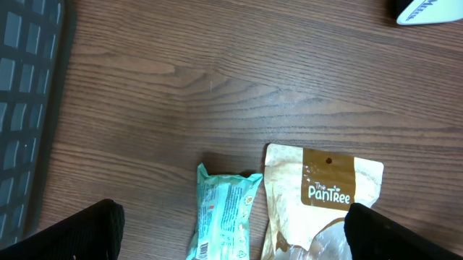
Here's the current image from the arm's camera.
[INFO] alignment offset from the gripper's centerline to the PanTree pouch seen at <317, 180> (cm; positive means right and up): [10, -10]
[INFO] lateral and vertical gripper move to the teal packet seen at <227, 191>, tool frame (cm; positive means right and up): [-1, -11]
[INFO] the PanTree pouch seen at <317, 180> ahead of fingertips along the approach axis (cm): 15
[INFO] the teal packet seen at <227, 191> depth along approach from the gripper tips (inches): 5
